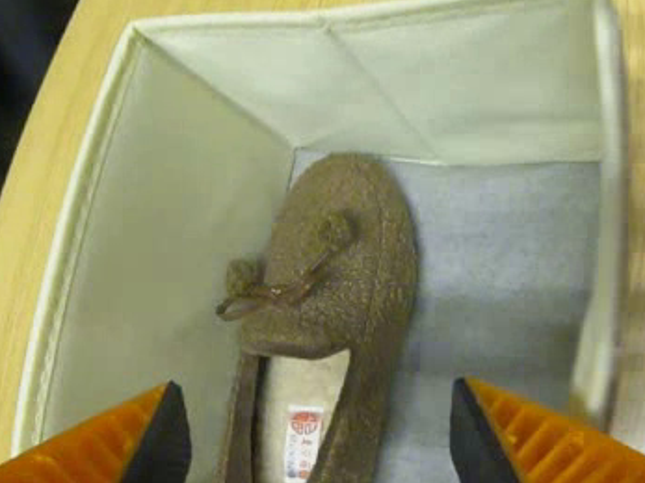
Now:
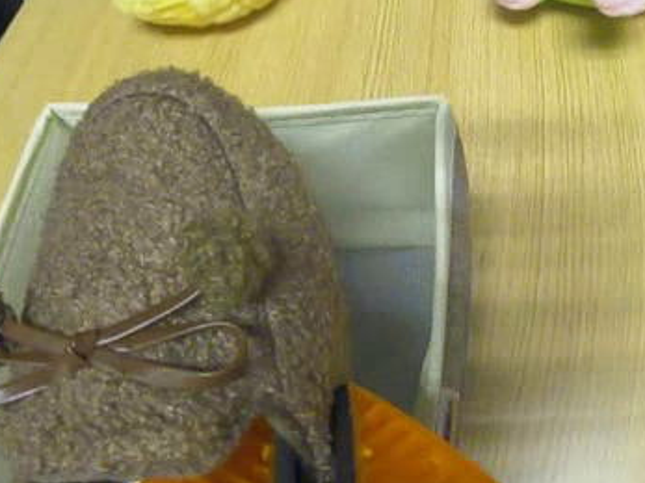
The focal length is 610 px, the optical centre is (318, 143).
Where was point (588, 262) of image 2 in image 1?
out of view
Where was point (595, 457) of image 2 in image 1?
out of view
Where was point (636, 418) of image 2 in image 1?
out of view
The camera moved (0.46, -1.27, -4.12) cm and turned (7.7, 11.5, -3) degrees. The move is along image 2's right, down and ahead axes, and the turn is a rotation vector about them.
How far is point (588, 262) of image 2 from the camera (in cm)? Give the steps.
Same point in image 1: out of view, so can't triangulate
Depth by eye ≈ 33.5 cm
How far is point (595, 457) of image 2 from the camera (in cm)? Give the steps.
Same point in image 1: out of view, so can't triangulate
Depth by eye ≈ 26.9 cm
